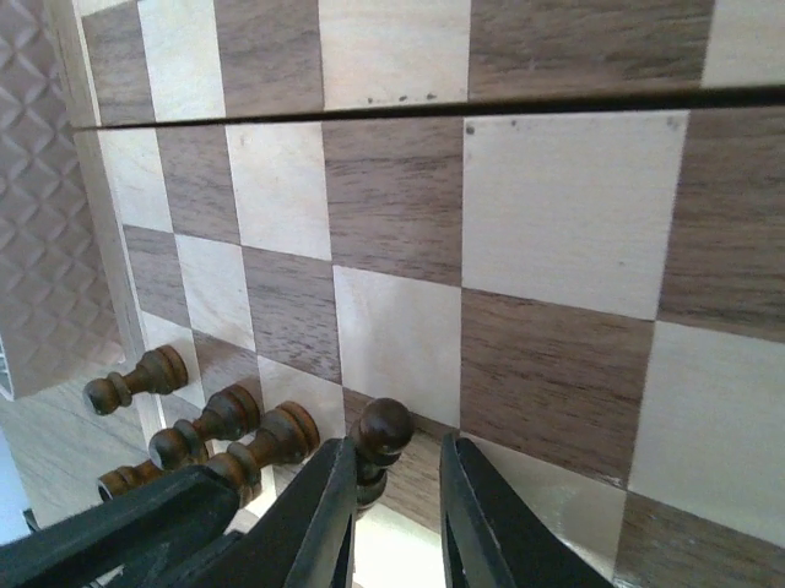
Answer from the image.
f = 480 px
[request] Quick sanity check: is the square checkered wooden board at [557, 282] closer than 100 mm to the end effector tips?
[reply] yes
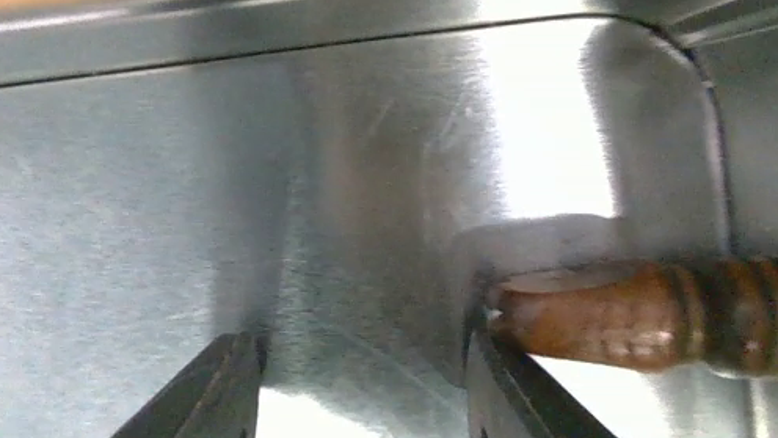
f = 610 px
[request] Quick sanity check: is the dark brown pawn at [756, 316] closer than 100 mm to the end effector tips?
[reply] yes
